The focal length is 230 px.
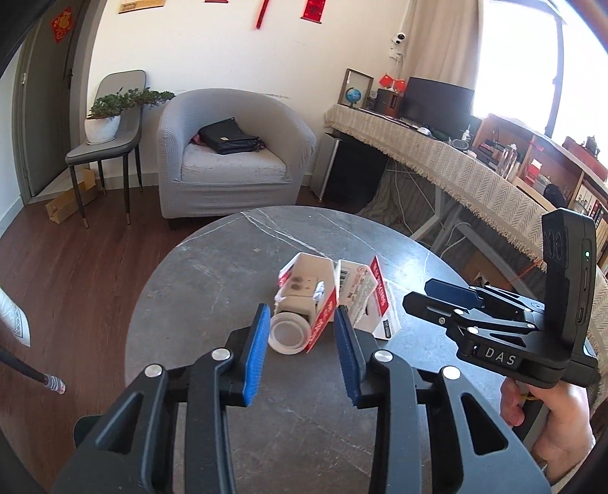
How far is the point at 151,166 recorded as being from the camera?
49.19 inches

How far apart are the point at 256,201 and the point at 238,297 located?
90.5cm

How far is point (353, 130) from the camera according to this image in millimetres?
1292

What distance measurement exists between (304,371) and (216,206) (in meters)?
0.963

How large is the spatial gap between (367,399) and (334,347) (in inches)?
5.98

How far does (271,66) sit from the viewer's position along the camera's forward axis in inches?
44.43

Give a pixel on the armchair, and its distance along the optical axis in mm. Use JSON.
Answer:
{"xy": [228, 152], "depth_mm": 1012}

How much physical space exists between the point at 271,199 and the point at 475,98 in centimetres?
135.6

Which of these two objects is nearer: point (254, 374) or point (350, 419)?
point (254, 374)

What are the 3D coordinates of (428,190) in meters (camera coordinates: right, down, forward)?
(0.824, -0.402, 1.328)

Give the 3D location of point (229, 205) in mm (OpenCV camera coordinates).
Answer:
(-334, -214, 1030)

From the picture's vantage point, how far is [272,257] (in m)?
0.286

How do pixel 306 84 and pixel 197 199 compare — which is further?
pixel 306 84

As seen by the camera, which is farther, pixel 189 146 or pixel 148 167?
pixel 148 167

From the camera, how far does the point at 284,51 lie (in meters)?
1.076

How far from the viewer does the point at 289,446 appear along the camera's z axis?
0.126 m

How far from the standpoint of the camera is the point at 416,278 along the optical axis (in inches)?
12.61

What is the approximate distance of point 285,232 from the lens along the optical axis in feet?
1.095
